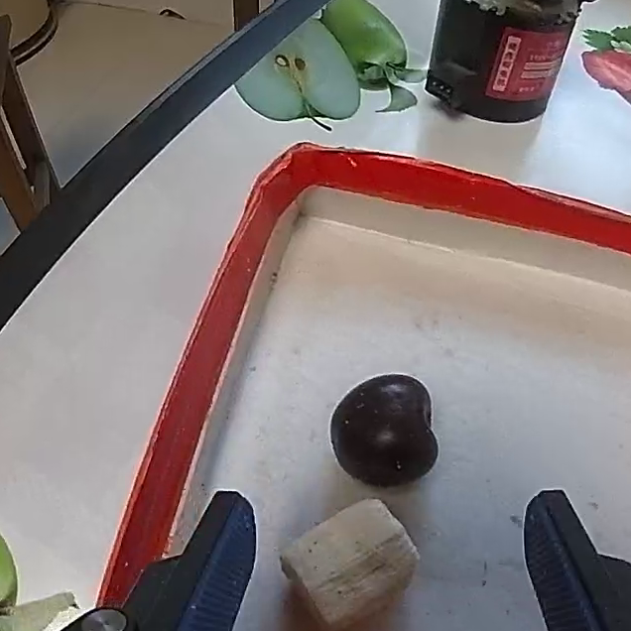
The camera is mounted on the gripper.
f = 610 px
> Which side of centre would the red-rimmed tray located at (211, 350) appear on in a copy of this photo wrongly mirrored left-to-right twice, left or right?
left
> If the photo were mistakenly rotated 180 degrees and then flipped top-to-bottom, which side of centre would the red-rimmed tray located at (211, 350) be on, right or left?
right
